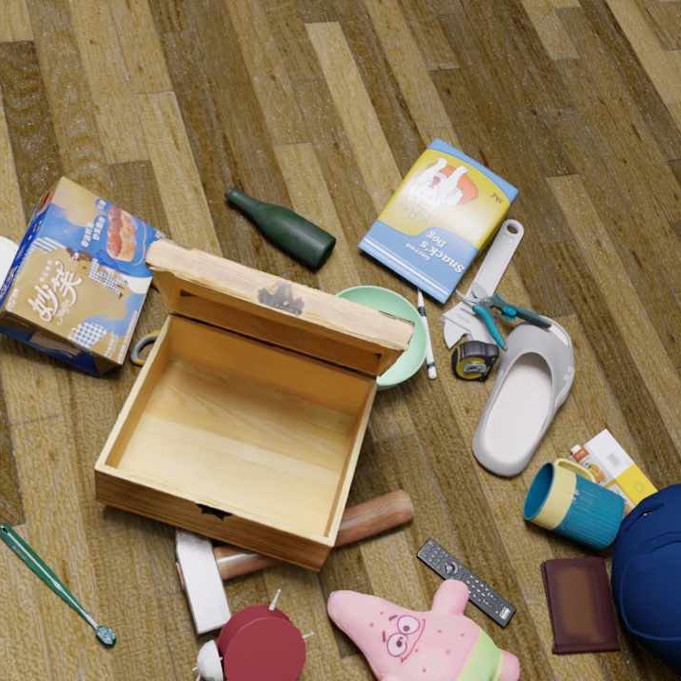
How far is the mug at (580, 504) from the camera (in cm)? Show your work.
Edges: (531, 483), (621, 522)
True span across the view ≈ 13.0 cm
Span in pixels = √((621 - 531)² + (522 - 483)²) = 98 px
Focal length ≈ 870 px
Depth = focal length · true span / span in pixels = 870 · 13.0 / 98 = 115.4 cm
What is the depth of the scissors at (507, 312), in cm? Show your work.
Edges: (469, 292), (547, 329)
True span across the view ≈ 12.3 cm
Span in pixels = √((547 - 469)² + (329 - 292)²) = 86 px
Depth = focal length · true span / span in pixels = 870 · 12.3 / 86 = 124.4 cm
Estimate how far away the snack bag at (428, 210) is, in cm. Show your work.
Edges: (480, 163), (401, 276)
True span across the view ≈ 20.5 cm
Span in pixels = √((480 - 401)² + (276 - 163)²) = 138 px
Depth = focal length · true span / span in pixels = 870 · 20.5 / 138 = 129.2 cm
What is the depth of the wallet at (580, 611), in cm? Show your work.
Edges: (573, 558), (587, 652)
True span across the view ≈ 12.2 cm
Span in pixels = √((587 - 573)² + (652 - 558)²) = 95 px
Depth = focal length · true span / span in pixels = 870 · 12.2 / 95 = 111.7 cm
